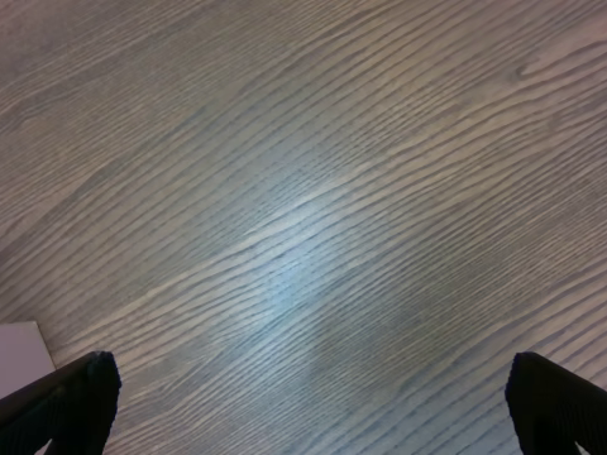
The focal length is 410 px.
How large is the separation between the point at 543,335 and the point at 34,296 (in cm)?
42.1

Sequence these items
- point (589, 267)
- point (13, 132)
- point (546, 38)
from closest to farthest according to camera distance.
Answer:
point (589, 267) → point (546, 38) → point (13, 132)

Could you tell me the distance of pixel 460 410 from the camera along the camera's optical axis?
31.2 cm

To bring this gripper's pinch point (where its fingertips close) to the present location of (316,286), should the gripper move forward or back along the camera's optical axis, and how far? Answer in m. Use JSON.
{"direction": "forward", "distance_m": 0.240}

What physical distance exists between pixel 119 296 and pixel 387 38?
12.71 inches

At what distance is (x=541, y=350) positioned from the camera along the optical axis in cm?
31.3

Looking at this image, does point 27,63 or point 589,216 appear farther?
point 27,63

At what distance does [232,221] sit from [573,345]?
0.287 m

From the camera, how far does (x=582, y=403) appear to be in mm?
69

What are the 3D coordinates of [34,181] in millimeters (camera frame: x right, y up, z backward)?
(-244, 42, -371)

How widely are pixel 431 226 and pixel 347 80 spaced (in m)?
0.147

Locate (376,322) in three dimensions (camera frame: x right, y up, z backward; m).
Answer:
(0.058, -0.076, -0.327)

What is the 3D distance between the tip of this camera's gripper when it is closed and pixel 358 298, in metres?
0.241

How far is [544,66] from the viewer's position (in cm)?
34.4

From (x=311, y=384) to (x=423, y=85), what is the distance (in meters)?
0.267

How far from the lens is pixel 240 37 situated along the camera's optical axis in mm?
373

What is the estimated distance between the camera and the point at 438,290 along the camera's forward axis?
326mm

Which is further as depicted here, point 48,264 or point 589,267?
point 48,264

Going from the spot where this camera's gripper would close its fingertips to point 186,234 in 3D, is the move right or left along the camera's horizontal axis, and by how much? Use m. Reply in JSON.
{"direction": "left", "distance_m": 0.100}

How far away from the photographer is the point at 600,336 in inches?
12.23

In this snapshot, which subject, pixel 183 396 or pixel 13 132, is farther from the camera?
pixel 13 132

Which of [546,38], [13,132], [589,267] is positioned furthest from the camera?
[13,132]

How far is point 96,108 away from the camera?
37.6 centimetres

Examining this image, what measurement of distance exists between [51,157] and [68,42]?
4.47 inches

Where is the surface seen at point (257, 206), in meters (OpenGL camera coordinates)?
(-0.039, 0.018, -0.349)

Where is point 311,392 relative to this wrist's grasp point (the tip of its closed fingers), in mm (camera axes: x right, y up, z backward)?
(6, -96, -229)

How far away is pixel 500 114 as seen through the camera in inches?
13.46
